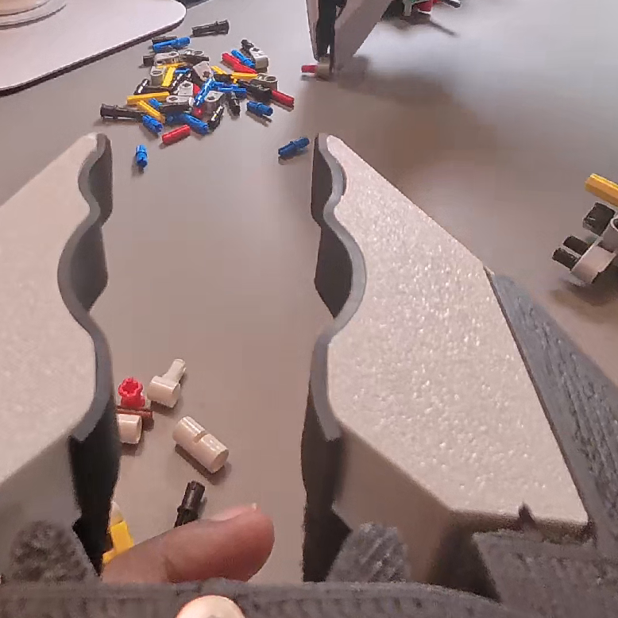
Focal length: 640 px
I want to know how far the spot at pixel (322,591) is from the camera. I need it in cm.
From the viewpoint of this photo, the spot at pixel (322,591) is 5.9 cm away.
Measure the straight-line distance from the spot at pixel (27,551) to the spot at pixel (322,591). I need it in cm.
Taking depth into account, the spot at pixel (27,551) and the spot at pixel (322,591) are 2.7 cm apart.
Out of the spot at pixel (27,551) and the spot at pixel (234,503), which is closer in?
Between the spot at pixel (27,551) and the spot at pixel (234,503), the one closer to the camera is the spot at pixel (27,551).
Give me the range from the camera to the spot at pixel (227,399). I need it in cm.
The distance between the lens and the spot at pixel (227,399) is 20.7 cm.
